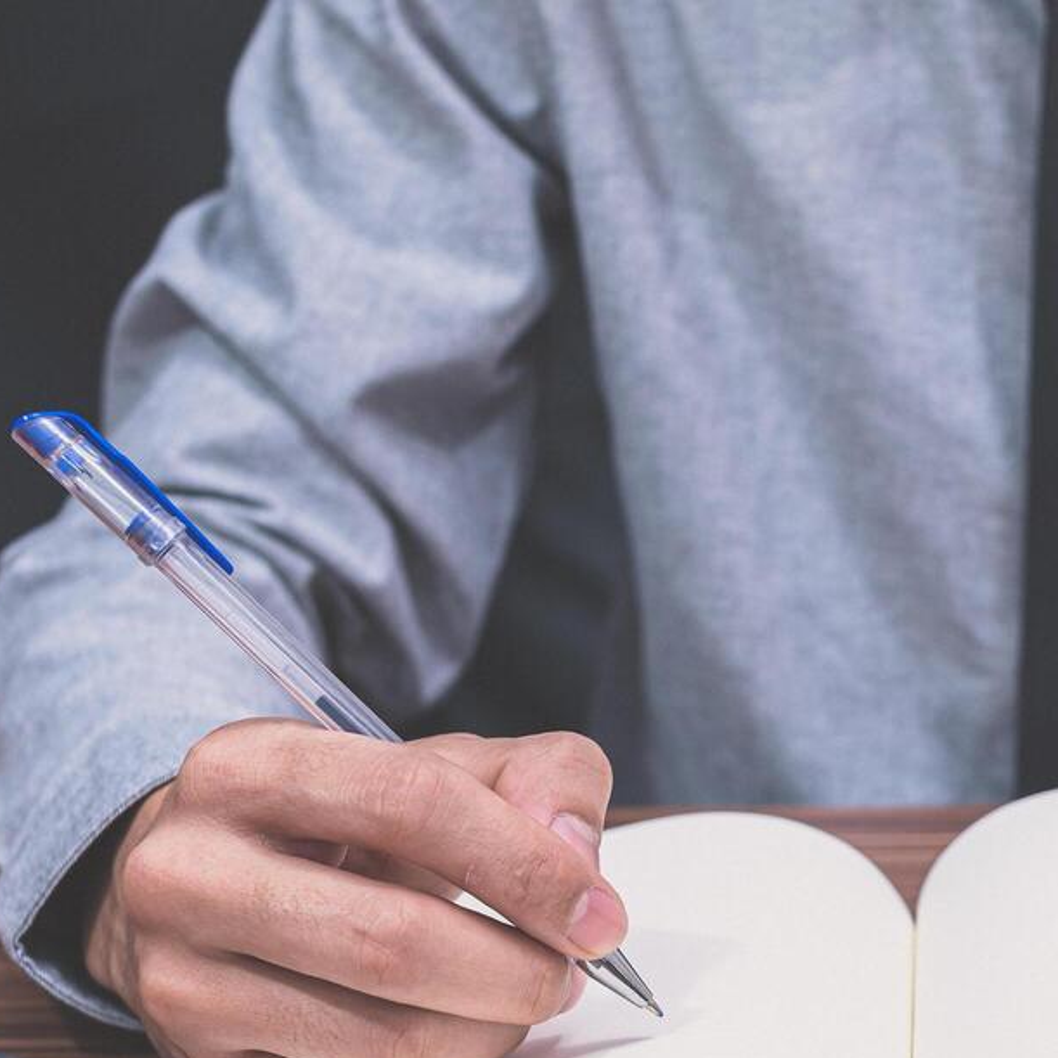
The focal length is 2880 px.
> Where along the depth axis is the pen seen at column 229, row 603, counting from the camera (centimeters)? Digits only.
48
